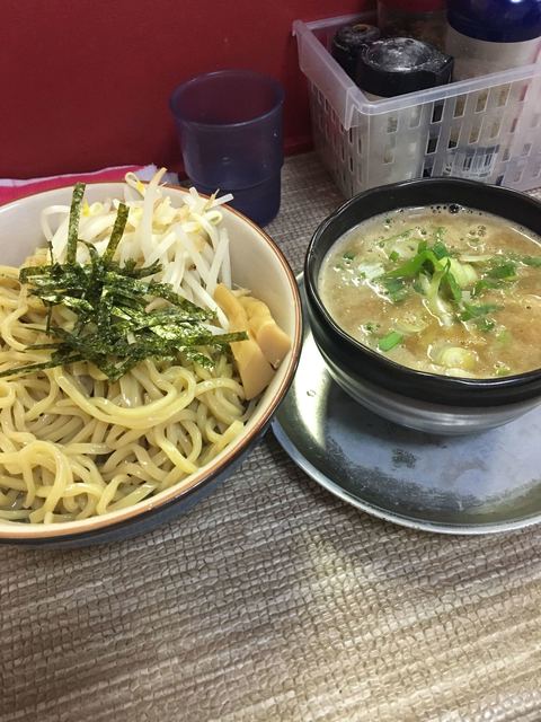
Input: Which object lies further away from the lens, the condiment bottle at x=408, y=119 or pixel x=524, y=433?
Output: The condiment bottle at x=408, y=119, I'd say.
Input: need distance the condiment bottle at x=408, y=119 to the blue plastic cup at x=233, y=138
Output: Around 11 cm.
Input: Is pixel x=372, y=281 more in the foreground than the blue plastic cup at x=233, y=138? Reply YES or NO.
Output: YES.
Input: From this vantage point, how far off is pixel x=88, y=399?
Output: Roughly 44 cm.
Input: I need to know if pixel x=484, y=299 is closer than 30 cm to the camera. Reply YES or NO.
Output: NO.
